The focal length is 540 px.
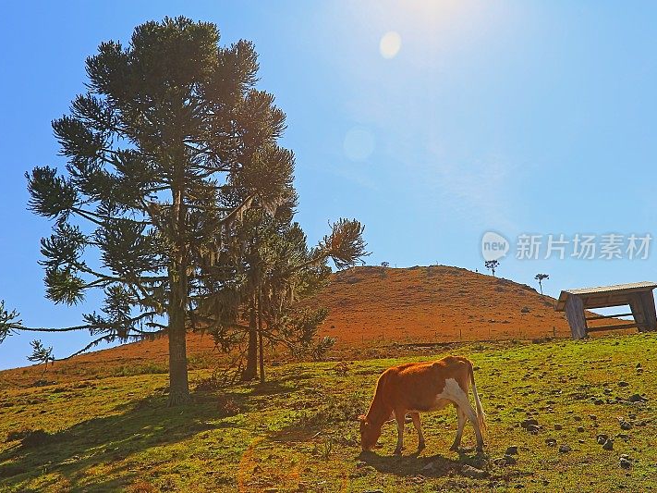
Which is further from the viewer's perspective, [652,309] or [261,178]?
[652,309]

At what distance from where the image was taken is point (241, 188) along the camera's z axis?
2212cm

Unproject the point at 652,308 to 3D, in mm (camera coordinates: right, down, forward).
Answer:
(18446, 3524, 31220)

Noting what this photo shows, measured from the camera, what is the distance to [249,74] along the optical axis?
77.8 ft

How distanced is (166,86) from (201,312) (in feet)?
29.5

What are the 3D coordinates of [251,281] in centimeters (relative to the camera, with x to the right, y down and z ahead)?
(-293, 134, 2057)

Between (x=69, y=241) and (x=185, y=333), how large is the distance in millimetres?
5461

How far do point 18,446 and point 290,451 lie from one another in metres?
9.54

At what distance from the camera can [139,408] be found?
20613 mm

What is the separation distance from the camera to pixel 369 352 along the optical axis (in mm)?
40356

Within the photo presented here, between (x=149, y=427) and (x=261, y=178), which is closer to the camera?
(x=149, y=427)

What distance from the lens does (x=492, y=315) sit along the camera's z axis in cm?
6947

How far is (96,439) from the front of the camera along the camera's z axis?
51.0 feet

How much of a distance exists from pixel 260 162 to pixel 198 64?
4.66 meters

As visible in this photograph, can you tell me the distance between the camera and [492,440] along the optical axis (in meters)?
10.9

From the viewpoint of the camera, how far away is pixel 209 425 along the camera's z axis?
1569cm

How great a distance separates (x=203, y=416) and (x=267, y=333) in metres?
6.59

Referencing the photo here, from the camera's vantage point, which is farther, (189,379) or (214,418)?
(189,379)

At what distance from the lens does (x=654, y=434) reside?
33.4ft

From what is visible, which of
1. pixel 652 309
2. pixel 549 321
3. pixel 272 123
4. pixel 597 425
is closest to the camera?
pixel 597 425

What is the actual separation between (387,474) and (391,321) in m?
60.4

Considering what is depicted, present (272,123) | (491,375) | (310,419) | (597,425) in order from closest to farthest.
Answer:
(597,425) < (310,419) < (491,375) < (272,123)

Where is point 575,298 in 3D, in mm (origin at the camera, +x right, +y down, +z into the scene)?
(14071, 2954, 31219)
